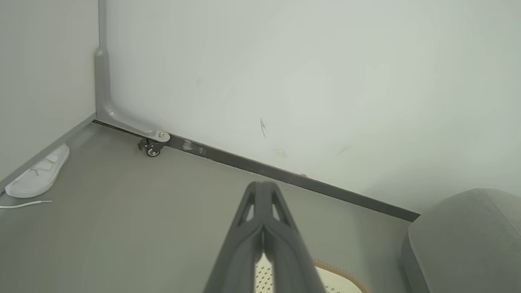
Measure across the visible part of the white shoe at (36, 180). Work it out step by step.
Actual size ≈ 14.0 cm
Opposite edges: (13, 197), (68, 157)
Size in pixels = √((68 - 13)² + (197 - 157)²) = 68 px
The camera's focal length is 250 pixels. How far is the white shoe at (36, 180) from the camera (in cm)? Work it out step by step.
Depth = focal length × actual size / size in pixels = 250 × 14.0 / 68 = 51.5 cm
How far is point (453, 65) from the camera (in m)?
0.573
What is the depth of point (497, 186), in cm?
77.4
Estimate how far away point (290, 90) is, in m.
0.645
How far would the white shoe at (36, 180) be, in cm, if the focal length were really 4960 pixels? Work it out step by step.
Depth = focal length × actual size / size in pixels = 4960 × 14.0 / 68 = 1021.2 cm
